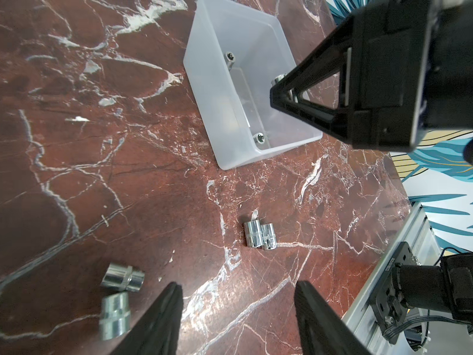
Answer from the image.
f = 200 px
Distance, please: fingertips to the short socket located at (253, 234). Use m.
0.114 metres.

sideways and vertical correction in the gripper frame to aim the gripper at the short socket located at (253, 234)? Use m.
Right: 0.016 metres and down: 0.057 metres.

